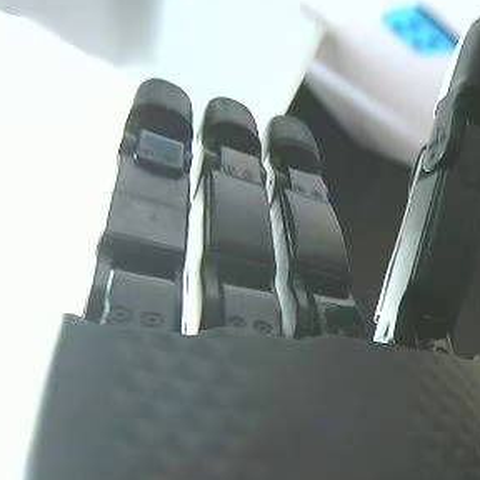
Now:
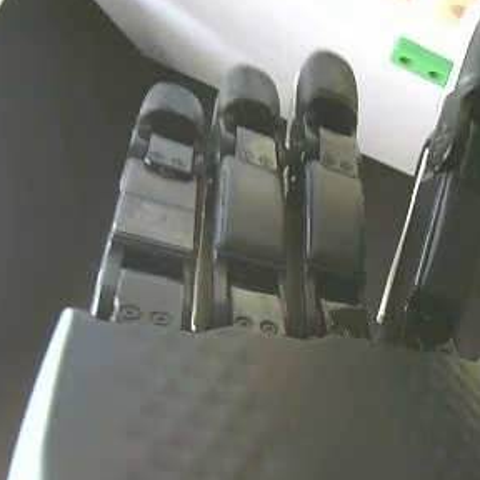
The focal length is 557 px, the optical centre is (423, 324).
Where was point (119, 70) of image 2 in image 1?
[340, 158]
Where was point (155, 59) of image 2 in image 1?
[366, 148]
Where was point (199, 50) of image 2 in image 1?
[397, 137]
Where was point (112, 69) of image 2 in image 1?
[336, 157]
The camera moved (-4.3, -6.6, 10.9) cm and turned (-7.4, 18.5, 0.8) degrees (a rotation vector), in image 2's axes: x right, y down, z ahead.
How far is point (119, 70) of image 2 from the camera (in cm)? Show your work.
Same point in image 1: (340, 158)
Lens distortion: too large to triangulate
Depth ≈ 60.7 cm
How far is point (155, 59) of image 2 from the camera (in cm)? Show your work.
Same point in image 1: (366, 148)
Lens distortion: too large to triangulate
Depth ≈ 64.6 cm
